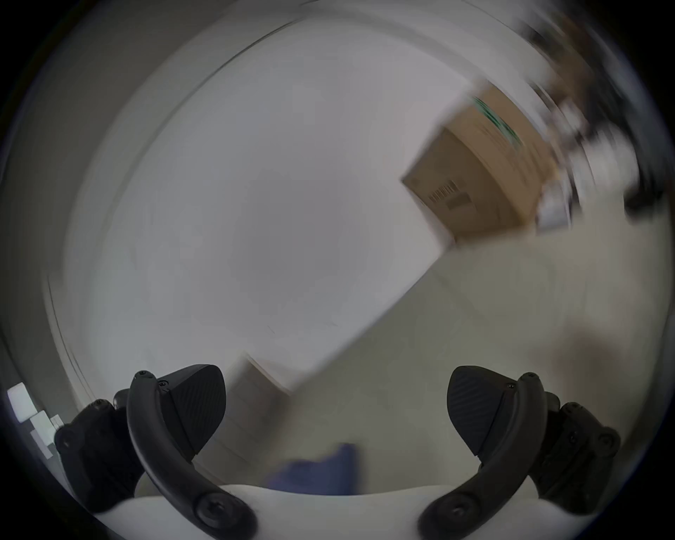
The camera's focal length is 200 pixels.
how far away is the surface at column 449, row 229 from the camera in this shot 108.8 centimetres from the camera.
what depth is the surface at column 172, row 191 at Around 114.1 centimetres.
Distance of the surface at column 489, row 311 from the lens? About 46.5 centimetres.
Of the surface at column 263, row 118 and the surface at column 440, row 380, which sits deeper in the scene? The surface at column 263, row 118 sits farther back.
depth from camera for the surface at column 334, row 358 I'd estimate 108.8 centimetres.
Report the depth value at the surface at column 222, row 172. The camera is 113.3 centimetres from the surface at column 222, row 172.
